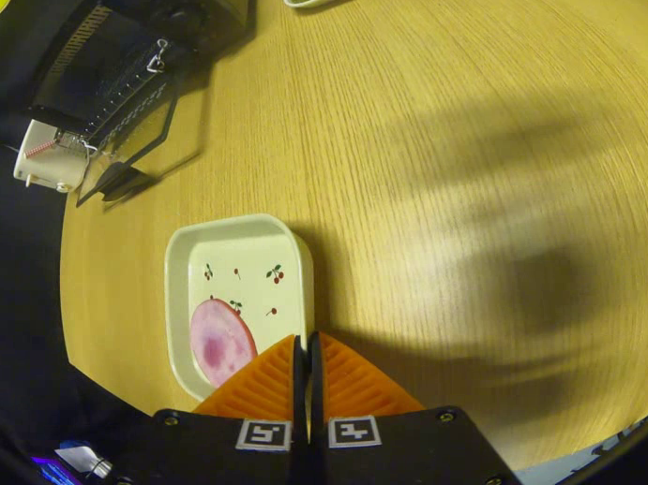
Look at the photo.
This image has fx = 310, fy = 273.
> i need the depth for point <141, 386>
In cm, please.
Looks like 28.4cm.
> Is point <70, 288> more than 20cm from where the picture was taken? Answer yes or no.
yes
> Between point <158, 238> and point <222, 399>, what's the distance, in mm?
roughly 247mm
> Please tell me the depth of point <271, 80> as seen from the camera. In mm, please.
238mm, roughly.
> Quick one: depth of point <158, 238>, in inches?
About 11.1in from the camera.
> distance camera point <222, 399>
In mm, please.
Looks like 88mm.
